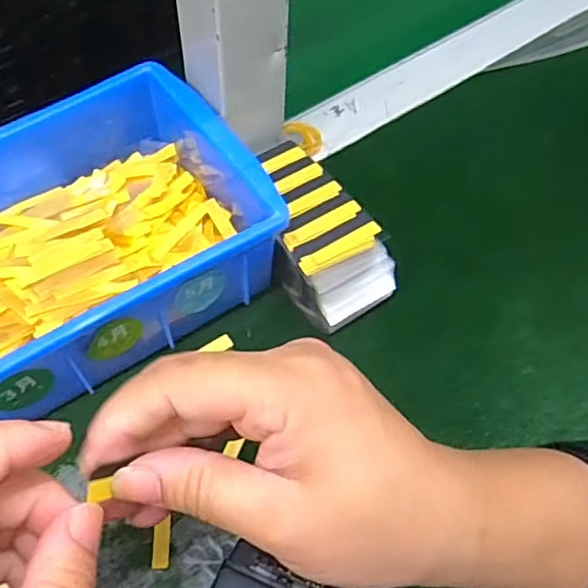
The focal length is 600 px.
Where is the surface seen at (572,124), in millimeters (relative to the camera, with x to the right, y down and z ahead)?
(184, -110, 426)

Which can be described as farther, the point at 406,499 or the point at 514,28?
the point at 514,28

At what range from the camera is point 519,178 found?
395mm

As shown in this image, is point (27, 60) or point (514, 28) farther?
point (514, 28)

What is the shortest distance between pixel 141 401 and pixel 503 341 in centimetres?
22.3

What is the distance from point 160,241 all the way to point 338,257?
0.096 metres

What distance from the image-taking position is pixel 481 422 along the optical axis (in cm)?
29.7

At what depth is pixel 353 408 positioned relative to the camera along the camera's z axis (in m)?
0.164

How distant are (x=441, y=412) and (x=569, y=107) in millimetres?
256

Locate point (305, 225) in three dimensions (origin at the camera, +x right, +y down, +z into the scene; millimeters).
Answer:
(5, -33, 313)

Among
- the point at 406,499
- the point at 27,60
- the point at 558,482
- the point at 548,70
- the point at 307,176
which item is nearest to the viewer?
the point at 406,499

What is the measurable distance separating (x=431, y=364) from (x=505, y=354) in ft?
0.135

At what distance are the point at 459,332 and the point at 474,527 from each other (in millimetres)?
163

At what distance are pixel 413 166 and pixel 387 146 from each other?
0.073ft

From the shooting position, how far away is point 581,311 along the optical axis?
340 millimetres

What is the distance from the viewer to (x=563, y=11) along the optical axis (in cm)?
49.6

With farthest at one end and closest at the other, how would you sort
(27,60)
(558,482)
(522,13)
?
(522,13)
(27,60)
(558,482)

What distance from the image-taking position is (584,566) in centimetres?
18.5

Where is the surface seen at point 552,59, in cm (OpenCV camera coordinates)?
(18.2, -16.3, 45.7)

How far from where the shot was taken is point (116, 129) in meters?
0.349

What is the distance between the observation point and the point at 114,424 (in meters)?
0.165

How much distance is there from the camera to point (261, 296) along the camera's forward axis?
1.096ft

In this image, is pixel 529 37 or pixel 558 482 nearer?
pixel 558 482
